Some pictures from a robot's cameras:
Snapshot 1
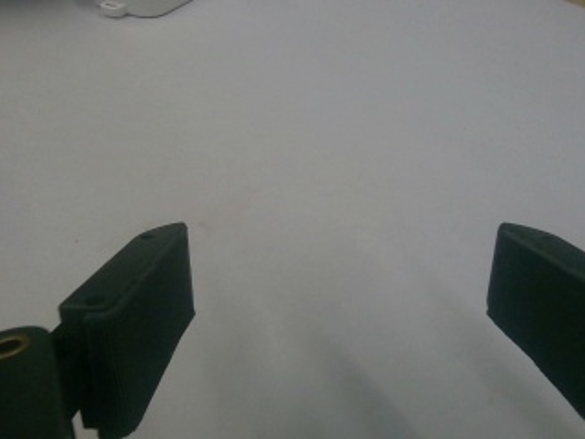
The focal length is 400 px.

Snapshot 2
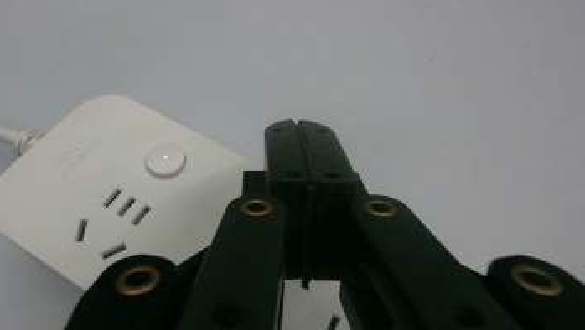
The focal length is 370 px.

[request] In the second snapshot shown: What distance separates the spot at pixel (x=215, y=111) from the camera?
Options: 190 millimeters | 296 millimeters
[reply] 190 millimeters
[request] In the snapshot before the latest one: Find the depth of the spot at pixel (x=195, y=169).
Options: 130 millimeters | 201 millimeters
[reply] 201 millimeters
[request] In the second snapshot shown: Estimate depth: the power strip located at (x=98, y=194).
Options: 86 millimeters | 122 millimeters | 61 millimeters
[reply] 122 millimeters
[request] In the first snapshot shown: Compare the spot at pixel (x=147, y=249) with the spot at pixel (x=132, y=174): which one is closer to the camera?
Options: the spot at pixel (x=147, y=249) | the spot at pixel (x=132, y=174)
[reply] the spot at pixel (x=147, y=249)
